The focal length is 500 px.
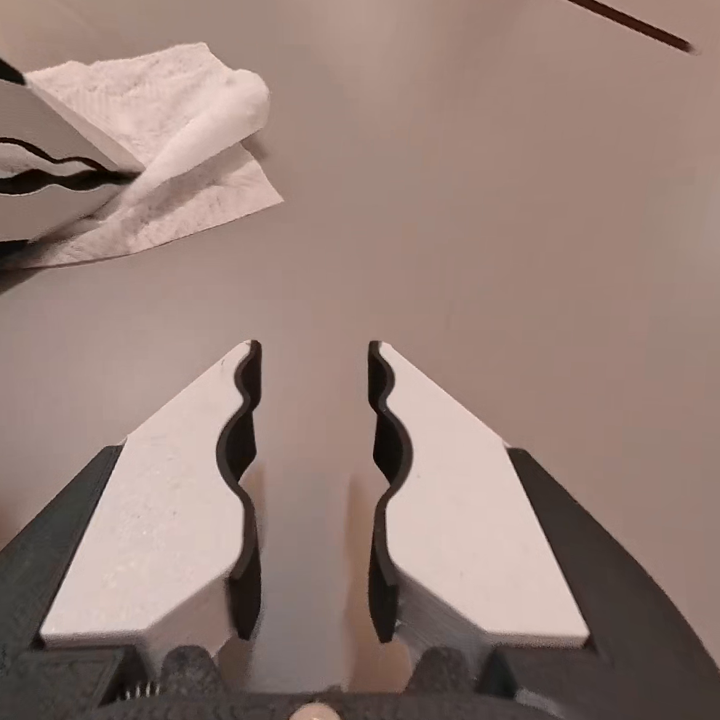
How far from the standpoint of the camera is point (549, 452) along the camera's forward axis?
23.1 centimetres

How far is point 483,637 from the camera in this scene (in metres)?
0.06

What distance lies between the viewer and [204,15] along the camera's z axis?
314mm

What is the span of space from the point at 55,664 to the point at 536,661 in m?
0.06

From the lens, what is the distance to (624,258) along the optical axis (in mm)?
312

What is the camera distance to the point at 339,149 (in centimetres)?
29.0

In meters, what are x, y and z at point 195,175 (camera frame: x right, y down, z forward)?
(-0.085, -0.092, 0.251)

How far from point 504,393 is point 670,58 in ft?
1.26

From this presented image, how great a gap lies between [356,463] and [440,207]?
0.16 metres

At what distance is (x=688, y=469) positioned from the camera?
0.818ft

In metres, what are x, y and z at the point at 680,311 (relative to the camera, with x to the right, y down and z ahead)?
(0.180, -0.025, 0.303)

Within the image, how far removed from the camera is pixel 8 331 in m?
0.19

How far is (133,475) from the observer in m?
0.08

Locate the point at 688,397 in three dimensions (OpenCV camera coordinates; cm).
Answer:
(16.7, 2.2, 27.2)

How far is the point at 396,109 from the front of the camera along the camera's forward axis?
12.68 inches
